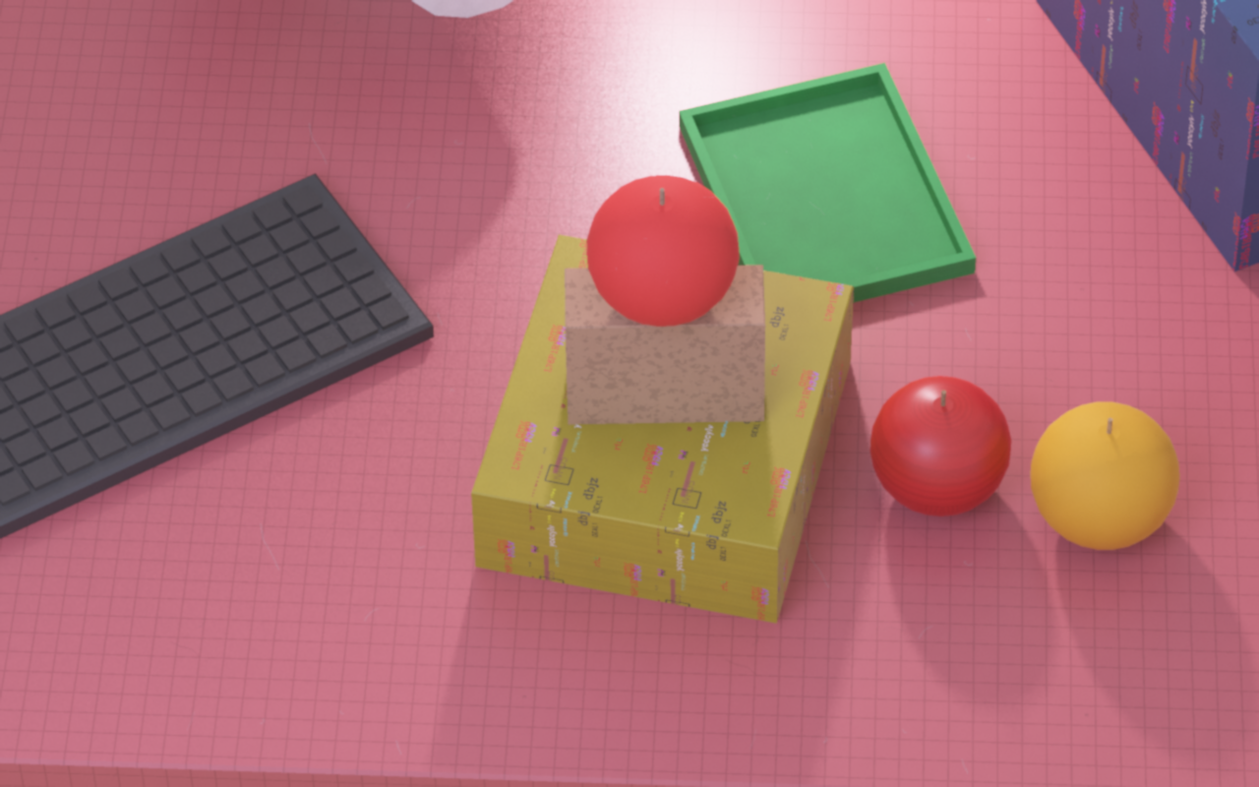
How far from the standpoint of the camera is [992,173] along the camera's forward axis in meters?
2.811

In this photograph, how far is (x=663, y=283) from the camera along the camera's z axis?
98.82 inches

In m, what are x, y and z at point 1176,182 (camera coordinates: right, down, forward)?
(0.301, -0.116, 2.794)

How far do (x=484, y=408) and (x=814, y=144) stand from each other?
259mm

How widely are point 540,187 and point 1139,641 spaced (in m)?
0.443

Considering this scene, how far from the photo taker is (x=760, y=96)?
2.833 meters

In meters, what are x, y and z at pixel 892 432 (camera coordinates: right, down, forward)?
(0.136, 0.020, 2.620)

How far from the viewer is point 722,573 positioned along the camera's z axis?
2.591 m

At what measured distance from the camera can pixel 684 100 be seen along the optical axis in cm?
284.9

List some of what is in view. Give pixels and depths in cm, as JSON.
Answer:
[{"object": "keyboard", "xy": [189, 345], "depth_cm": 271.6}]

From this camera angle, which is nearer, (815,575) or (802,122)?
(815,575)

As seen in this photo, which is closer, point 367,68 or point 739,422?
point 739,422

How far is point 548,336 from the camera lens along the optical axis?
265.7 centimetres

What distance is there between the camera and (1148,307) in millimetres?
2748

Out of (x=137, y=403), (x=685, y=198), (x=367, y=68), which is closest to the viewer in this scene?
(x=685, y=198)

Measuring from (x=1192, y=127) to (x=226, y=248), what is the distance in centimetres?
52.7

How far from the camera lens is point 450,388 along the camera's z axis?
2717mm

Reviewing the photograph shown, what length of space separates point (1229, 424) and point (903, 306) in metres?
0.190
